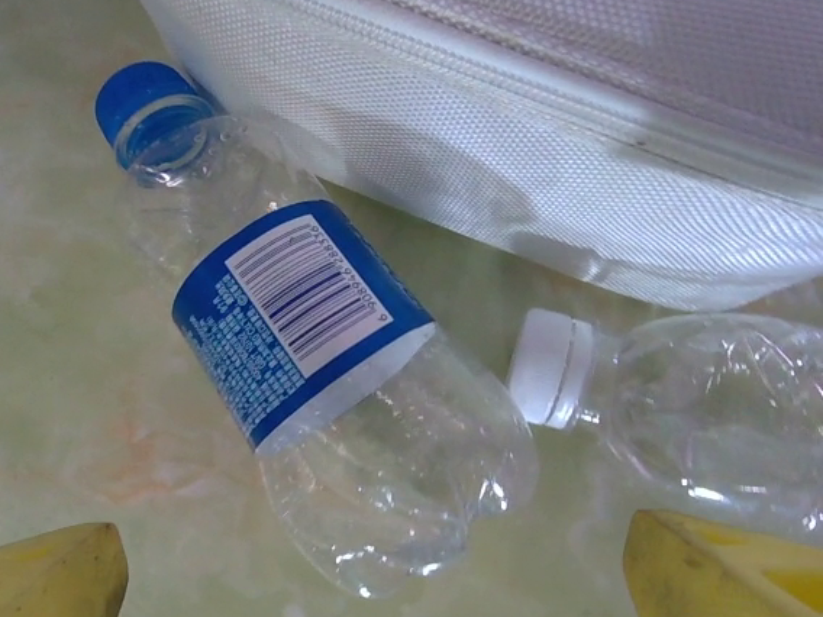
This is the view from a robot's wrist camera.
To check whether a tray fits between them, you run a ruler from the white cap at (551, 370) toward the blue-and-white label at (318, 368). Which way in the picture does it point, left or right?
left
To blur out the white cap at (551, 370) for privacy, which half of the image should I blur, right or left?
right
